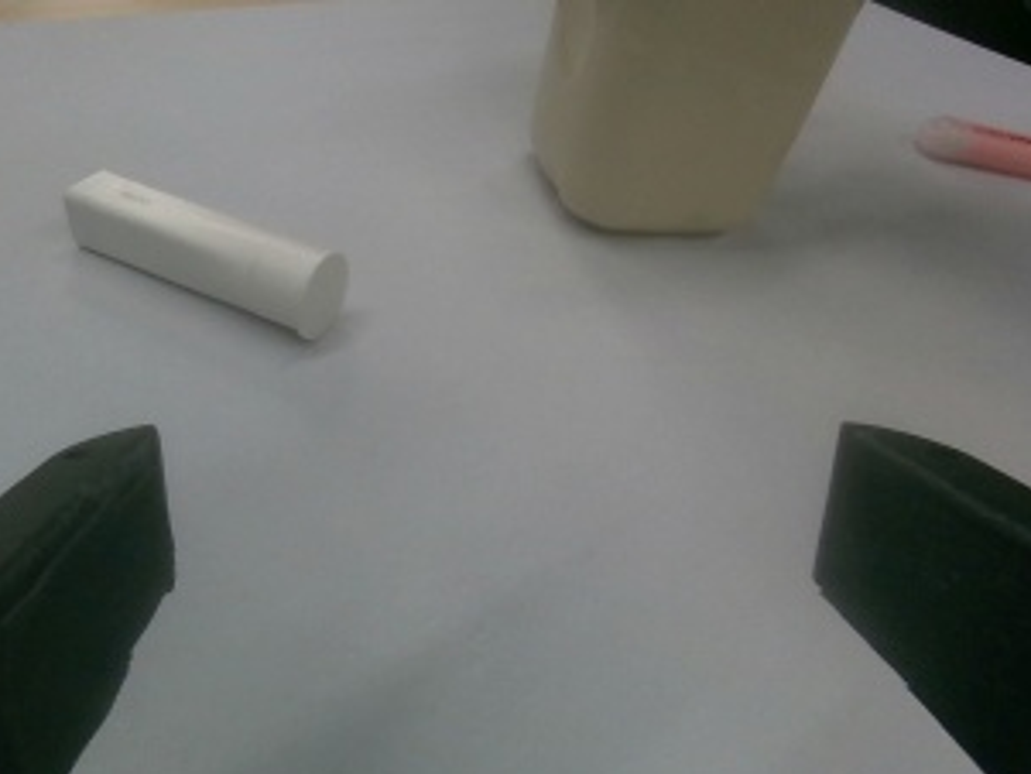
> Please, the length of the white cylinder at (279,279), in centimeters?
about 9.0 cm
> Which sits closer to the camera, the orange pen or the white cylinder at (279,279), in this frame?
the white cylinder
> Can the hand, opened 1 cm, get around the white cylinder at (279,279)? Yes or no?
no
